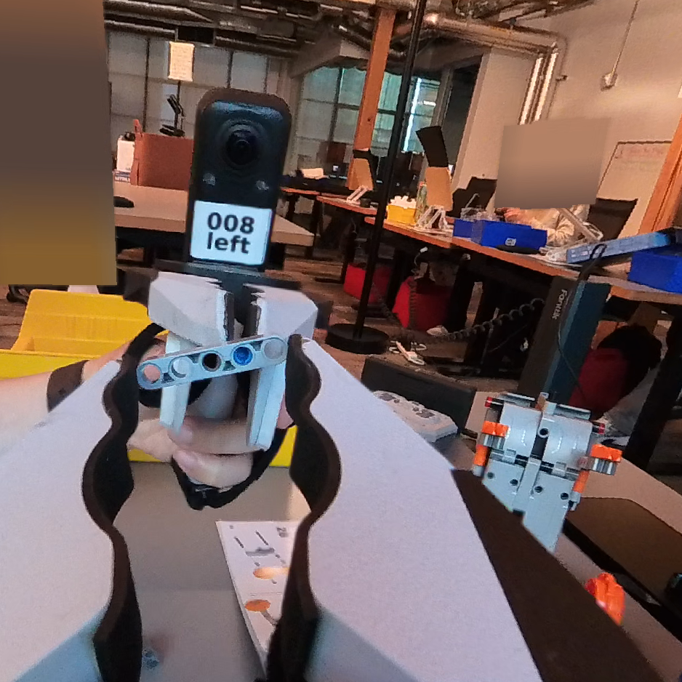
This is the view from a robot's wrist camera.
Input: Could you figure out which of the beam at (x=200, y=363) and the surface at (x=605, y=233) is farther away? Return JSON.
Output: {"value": "surface at (x=605, y=233)"}
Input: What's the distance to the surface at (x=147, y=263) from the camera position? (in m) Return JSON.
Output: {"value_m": 2.366}
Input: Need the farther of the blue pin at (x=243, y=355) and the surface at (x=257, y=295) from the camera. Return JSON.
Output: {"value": "surface at (x=257, y=295)"}
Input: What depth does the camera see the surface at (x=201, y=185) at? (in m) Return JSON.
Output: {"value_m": 0.288}
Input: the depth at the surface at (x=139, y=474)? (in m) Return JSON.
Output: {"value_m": 0.468}
